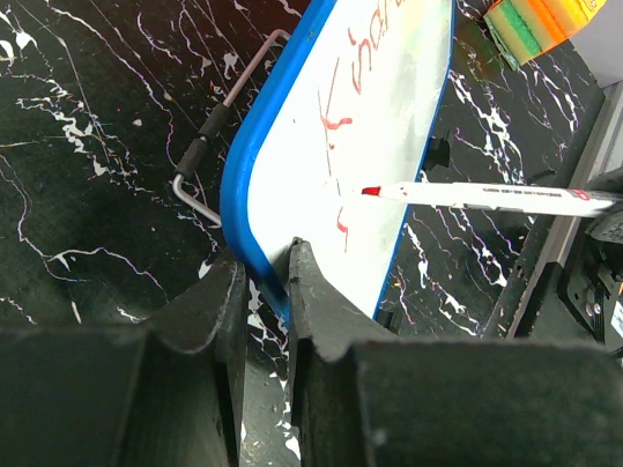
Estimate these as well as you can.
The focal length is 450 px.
the whiteboard at x=340, y=119 offset from fingertips along pointing direction: 41 mm
the marker at x=529, y=200 left/right of gripper: Right
the whiteboard at x=340, y=119 left/right from fingers: 26 mm to the right
the marker at x=529, y=200 approach-axis distance ahead of gripper: 24 mm
